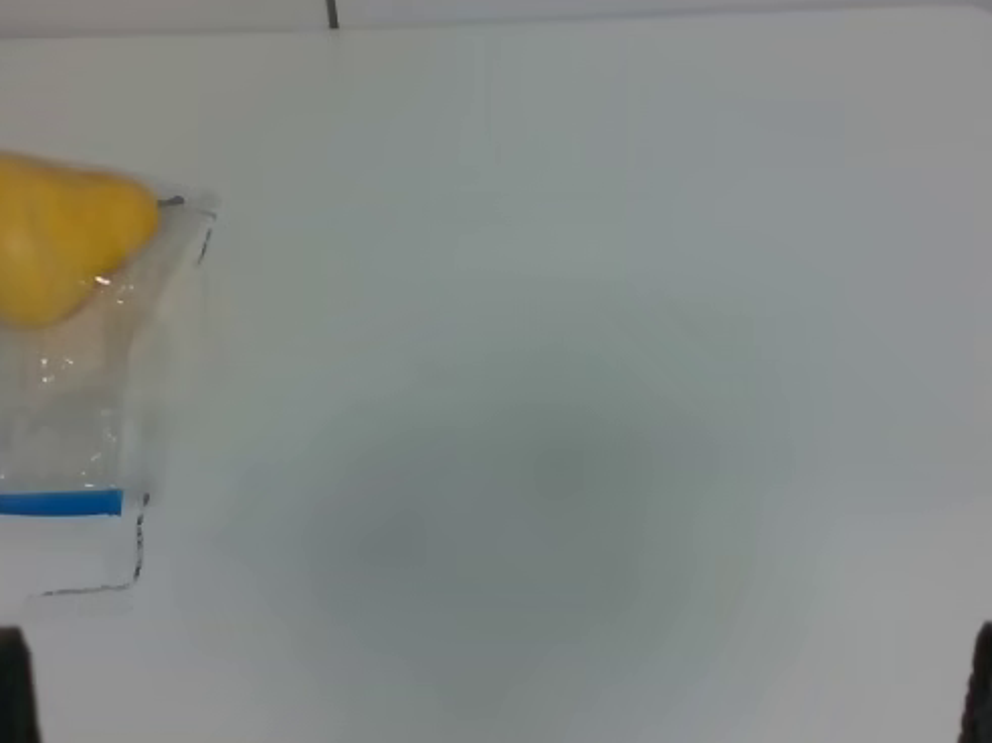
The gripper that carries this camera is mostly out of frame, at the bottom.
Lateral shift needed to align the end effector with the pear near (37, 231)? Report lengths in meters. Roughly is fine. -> Left: 0.17 meters.
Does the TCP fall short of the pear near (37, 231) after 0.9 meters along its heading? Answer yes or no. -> No.
